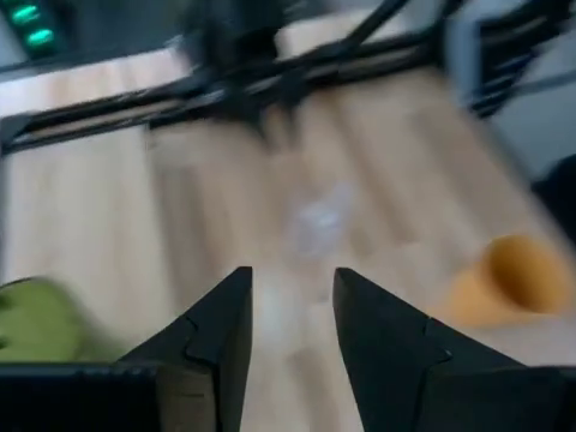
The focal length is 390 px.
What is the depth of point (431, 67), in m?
0.698
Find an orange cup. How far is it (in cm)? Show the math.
Position in the image: (514, 288)
Edge pixels: (492, 241), (505, 323)
Span in pixels = sqrt((505 - 492)**2 + (323 - 241)**2) = 83 px
True span ~ 8.2 cm
Distance = focal length * true span / span in pixels = 390 * 8.2 / 83 = 38.5 cm
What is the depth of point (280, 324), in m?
0.484
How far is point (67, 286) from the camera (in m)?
0.459
